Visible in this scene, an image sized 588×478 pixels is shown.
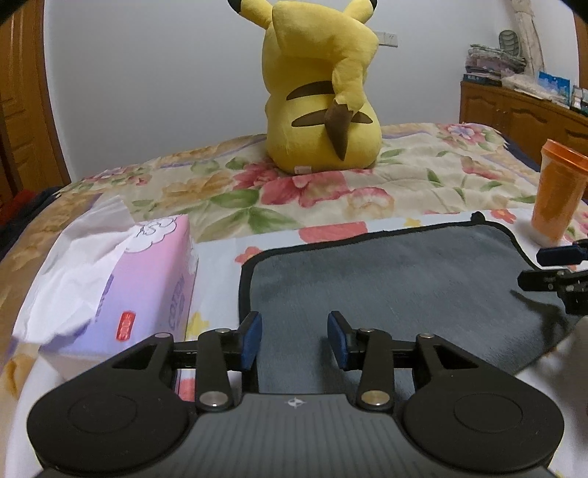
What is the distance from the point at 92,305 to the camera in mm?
133

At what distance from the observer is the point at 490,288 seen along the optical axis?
0.195 metres

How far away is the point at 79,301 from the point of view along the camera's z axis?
0.432ft

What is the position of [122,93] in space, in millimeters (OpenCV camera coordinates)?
(-955, -882, 1066)

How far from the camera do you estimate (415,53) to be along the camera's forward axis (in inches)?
47.29

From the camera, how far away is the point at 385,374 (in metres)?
0.070

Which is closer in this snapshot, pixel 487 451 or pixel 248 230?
pixel 487 451

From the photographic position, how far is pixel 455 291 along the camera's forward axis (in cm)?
19.9

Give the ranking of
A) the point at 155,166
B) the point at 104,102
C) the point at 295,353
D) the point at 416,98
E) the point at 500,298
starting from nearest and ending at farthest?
1. the point at 295,353
2. the point at 500,298
3. the point at 155,166
4. the point at 104,102
5. the point at 416,98

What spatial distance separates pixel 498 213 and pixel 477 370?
1.233ft

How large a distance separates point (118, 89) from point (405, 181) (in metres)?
1.522

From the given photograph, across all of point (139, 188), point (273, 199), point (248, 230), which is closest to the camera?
point (248, 230)

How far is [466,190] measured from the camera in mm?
421

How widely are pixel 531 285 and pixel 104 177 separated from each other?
850 mm

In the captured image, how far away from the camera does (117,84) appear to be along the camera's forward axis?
1025 mm

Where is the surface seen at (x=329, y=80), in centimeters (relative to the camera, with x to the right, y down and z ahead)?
(5.7, -31.0, 41.4)

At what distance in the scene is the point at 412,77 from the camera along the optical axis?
1.298 m

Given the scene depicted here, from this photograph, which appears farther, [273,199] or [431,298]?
[273,199]

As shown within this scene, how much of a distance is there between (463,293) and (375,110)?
154.0cm

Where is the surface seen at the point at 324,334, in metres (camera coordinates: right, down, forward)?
(0.017, 0.052, 0.174)

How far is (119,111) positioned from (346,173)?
1418mm

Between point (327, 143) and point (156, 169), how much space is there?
44.5 cm
